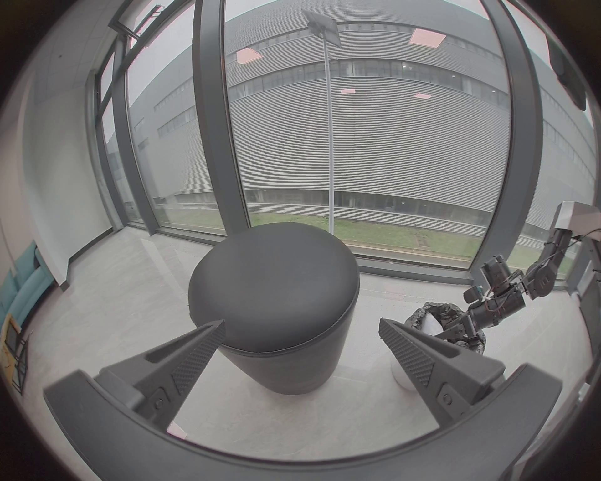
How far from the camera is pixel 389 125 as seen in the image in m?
0.517

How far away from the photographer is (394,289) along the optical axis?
0.707 m

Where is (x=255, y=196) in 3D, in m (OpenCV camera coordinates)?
(-0.260, -0.262, 0.899)

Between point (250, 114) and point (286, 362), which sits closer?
point (286, 362)

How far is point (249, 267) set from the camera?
10.10 inches

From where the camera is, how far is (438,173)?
0.535 meters

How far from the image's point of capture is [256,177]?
835mm

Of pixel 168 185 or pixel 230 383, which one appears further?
pixel 168 185

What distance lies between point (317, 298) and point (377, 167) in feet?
2.157

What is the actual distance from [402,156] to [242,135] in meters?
0.775

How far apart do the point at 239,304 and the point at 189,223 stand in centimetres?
141.4

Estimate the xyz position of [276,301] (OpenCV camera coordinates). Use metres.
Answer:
(-0.031, 0.077, 0.201)

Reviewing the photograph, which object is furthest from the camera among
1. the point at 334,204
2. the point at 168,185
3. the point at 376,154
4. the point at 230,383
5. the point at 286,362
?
the point at 168,185

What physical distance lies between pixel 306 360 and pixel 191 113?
1.290 metres

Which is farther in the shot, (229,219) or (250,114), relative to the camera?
(229,219)

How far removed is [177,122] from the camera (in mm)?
775

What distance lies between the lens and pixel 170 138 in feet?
2.810

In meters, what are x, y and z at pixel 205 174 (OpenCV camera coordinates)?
(-0.631, -0.442, 0.927)

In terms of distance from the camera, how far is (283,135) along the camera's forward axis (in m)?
0.673

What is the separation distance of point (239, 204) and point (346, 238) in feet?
2.075

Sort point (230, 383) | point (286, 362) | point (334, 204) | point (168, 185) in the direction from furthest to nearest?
point (168, 185) > point (334, 204) > point (230, 383) > point (286, 362)

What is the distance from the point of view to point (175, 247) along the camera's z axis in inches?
45.68

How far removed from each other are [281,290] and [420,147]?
75.1 cm
